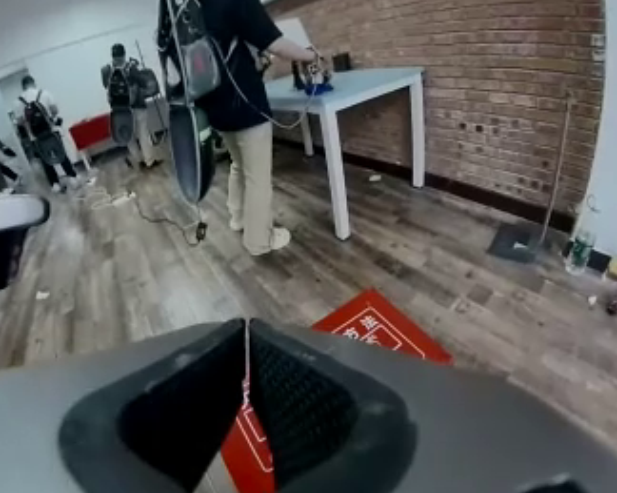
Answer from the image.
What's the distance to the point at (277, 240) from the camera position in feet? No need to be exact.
Around 5 ft

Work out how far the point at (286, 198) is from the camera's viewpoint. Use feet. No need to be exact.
Around 6 ft

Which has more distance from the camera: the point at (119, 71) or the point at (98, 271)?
The point at (119, 71)

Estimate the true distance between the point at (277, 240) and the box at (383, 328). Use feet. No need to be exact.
Around 4 ft

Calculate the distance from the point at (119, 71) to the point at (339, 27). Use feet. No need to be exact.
Around 8 ft

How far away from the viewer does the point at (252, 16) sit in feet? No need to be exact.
Around 3 ft

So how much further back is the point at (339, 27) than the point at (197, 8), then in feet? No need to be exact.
Around 3 ft

